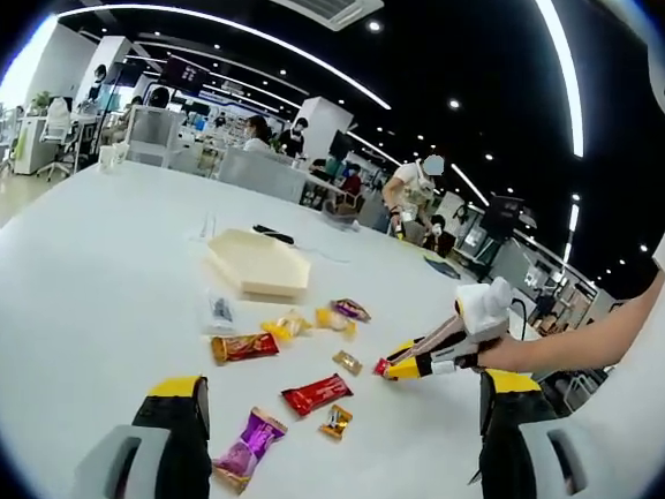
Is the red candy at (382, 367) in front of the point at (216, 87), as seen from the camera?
yes
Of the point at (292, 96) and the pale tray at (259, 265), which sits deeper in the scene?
The point at (292, 96) is the more distant one.
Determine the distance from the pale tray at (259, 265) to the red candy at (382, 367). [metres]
Somewhere around 0.30 m.
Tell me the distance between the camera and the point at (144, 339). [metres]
Estimated at 0.20 m.
